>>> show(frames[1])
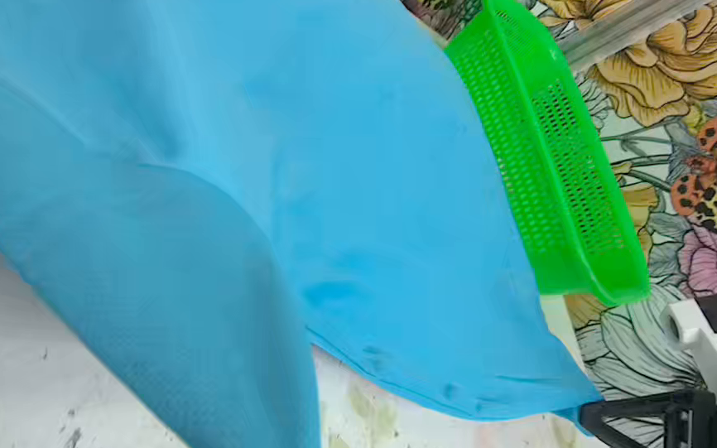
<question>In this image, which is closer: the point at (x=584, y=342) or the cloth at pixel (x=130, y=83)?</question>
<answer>the cloth at pixel (x=130, y=83)</answer>
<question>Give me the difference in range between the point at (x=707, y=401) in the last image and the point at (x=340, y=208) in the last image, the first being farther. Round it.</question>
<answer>approximately 4in</answer>
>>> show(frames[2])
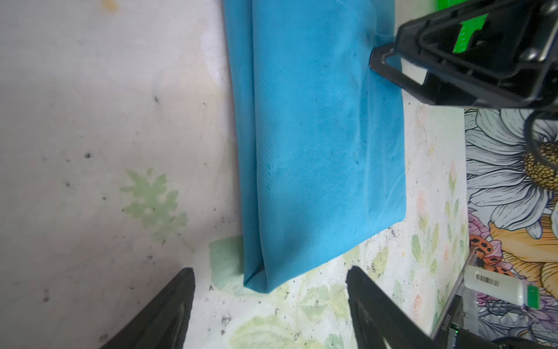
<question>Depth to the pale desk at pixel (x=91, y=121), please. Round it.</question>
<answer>approximately 3in</answer>
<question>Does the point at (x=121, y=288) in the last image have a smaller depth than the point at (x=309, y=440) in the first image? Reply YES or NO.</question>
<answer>YES</answer>
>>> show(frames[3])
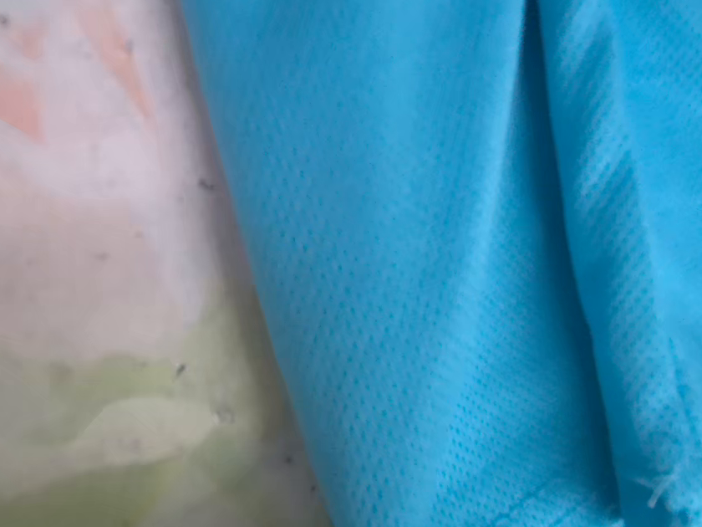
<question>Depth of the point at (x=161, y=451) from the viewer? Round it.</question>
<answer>approximately 3in</answer>
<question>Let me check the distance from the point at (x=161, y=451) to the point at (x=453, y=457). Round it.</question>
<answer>approximately 2in</answer>
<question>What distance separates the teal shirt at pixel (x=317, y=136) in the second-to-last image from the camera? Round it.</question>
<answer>approximately 5in</answer>
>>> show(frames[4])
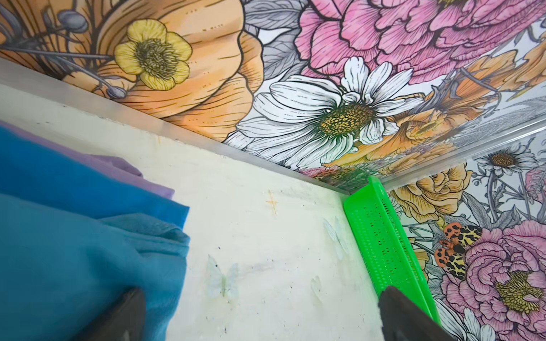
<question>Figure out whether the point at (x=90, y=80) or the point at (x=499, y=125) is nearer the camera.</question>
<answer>the point at (x=90, y=80)</answer>
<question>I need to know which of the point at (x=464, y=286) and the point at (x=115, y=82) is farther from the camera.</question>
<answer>the point at (x=464, y=286)</answer>
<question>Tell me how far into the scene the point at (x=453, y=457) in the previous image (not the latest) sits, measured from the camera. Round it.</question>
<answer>approximately 4in</answer>
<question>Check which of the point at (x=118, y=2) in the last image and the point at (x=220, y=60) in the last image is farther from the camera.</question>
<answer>the point at (x=220, y=60) in the last image</answer>
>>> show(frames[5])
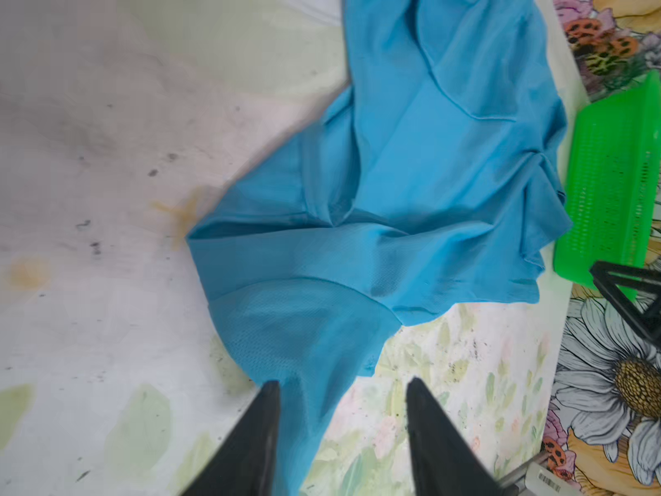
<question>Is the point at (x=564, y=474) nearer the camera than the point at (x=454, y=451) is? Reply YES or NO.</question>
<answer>NO</answer>
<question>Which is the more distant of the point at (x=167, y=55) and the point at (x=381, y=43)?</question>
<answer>the point at (x=381, y=43)</answer>
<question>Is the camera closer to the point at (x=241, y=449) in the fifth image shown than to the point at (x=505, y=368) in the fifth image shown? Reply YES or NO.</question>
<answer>YES</answer>
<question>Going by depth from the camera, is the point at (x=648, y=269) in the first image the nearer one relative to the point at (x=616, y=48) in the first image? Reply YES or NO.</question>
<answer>YES</answer>
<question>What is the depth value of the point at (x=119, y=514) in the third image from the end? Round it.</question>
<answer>approximately 3in</answer>
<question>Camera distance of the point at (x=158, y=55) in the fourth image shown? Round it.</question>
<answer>approximately 8in</answer>
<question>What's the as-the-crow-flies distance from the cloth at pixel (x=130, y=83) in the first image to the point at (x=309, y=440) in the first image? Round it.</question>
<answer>approximately 6in</answer>
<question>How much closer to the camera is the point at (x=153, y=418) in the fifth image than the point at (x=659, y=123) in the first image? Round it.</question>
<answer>27in</answer>
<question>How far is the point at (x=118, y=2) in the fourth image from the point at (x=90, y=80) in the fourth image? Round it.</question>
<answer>approximately 3in</answer>
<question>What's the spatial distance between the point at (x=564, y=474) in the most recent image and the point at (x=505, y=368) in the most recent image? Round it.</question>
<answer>approximately 17in</answer>
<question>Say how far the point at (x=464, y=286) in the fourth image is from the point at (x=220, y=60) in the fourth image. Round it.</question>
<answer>approximately 36in</answer>
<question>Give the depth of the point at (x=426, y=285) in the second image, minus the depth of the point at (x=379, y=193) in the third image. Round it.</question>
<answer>9in</answer>
